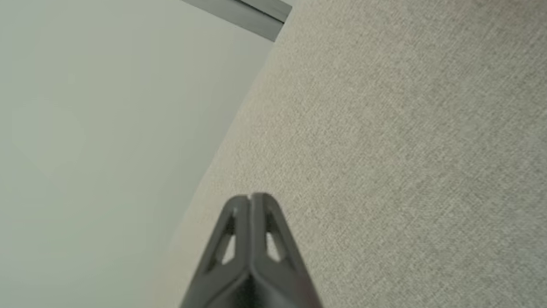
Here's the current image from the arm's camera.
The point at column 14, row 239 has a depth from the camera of 96 centimetres.
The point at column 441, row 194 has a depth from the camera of 20 centimetres.
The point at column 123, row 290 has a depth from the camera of 114 centimetres.
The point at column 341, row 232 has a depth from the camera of 25 centimetres.
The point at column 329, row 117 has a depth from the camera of 30 centimetres.
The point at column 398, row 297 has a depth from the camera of 21 centimetres.
